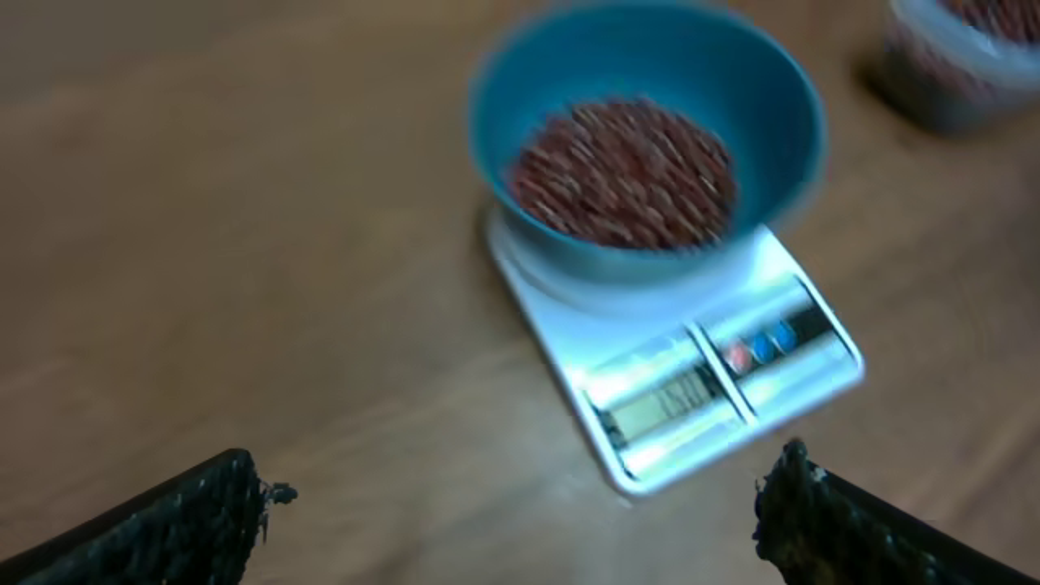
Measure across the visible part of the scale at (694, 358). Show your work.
Real size ≈ 15.1 cm
Edge pixels: (551, 361), (779, 243)
Size in pixels = sqrt((779 - 551)^2 + (361 - 243)^2) = 257 px
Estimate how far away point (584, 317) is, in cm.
29.0
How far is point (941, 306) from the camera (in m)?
0.310
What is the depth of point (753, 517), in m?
0.262
